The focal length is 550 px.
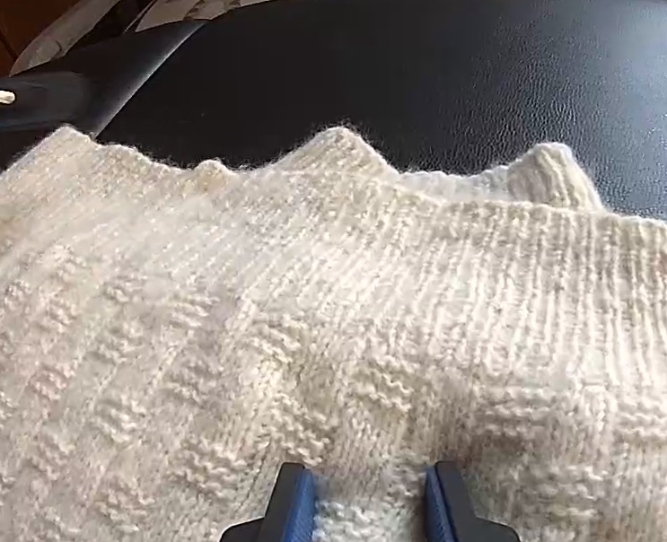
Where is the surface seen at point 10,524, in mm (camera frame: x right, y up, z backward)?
(-94, -68, -125)

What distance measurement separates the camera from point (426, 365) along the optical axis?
0.125 metres

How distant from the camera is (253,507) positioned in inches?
4.33

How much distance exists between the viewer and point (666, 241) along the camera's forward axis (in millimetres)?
133

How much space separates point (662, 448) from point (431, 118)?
0.655ft

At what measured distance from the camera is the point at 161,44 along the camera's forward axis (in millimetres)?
447

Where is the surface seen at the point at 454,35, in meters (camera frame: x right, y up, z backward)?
(0.071, 0.146, -0.312)

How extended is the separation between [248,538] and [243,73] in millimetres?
317

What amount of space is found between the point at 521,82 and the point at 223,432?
0.752 feet

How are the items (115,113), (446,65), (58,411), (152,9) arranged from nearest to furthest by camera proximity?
(58,411)
(446,65)
(115,113)
(152,9)

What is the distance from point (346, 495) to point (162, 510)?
0.146ft

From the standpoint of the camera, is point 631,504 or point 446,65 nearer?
point 631,504

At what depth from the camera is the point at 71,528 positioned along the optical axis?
11.9 cm

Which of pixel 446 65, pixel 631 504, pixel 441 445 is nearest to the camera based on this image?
pixel 631 504

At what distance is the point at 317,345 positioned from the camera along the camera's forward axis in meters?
0.133

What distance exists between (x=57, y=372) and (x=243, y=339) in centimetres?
6.2

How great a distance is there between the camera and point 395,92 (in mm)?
283

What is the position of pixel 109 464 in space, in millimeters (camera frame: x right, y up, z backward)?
(-59, -48, -129)

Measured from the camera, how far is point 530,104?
0.248 metres

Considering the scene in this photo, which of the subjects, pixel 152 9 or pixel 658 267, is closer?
pixel 658 267

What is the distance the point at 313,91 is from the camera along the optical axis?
0.307m

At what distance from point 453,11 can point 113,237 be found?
0.878ft

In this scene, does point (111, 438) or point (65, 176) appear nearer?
point (111, 438)
